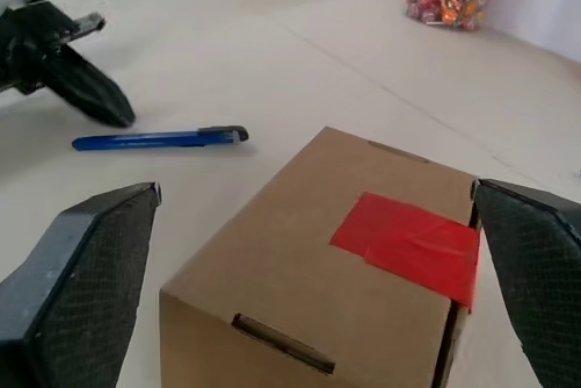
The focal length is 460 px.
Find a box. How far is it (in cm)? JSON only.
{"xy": [300, 337], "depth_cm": 14.6}
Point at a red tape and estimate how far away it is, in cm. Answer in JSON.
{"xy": [401, 238], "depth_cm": 20.2}
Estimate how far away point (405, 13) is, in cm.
85.8
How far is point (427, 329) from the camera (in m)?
0.158
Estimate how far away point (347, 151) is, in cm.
26.8
